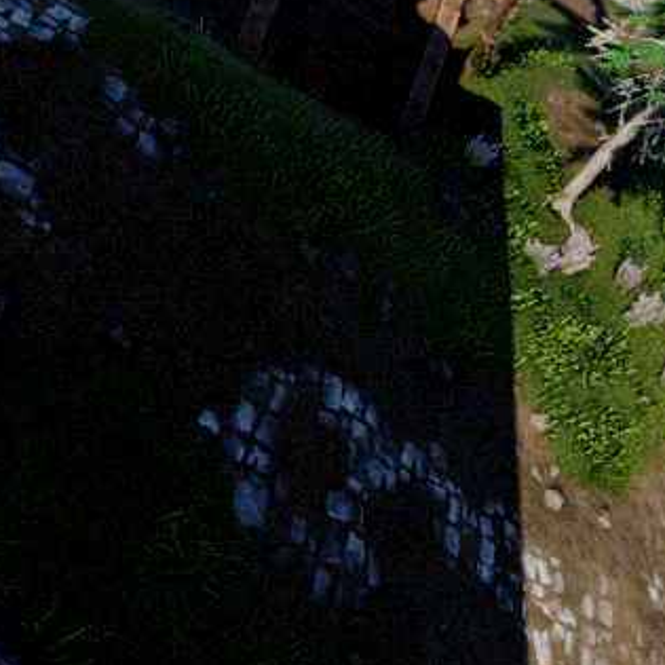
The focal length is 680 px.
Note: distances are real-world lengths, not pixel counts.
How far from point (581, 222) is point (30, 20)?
1110 centimetres

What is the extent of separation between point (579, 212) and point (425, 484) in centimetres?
857

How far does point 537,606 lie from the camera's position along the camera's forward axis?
8.76 metres

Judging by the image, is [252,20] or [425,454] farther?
[252,20]

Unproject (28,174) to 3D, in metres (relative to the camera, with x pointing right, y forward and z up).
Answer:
(-2.78, 6.00, 1.44)

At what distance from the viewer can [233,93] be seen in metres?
8.41

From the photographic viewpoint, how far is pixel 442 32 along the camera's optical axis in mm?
12026

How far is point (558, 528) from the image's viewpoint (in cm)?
966

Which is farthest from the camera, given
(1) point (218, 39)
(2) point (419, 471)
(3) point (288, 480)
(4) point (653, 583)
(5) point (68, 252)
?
(1) point (218, 39)

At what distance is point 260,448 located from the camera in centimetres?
661

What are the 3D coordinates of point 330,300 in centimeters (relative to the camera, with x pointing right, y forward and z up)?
(-5, 794, 36)

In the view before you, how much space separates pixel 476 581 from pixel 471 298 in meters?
3.69

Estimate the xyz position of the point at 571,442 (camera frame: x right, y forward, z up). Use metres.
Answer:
(3.65, 10.69, -1.71)

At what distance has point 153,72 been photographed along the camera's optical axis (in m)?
7.63

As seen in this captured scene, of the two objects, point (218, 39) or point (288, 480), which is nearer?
point (288, 480)

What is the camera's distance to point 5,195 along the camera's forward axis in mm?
5752

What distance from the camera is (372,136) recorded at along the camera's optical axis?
429 inches

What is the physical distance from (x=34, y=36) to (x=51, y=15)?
0.53 meters

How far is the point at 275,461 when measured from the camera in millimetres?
6684

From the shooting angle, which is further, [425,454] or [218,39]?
[218,39]

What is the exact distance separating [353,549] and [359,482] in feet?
2.43

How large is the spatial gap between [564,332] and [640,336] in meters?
2.43

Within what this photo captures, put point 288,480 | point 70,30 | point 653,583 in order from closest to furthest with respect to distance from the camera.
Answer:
1. point 288,480
2. point 70,30
3. point 653,583
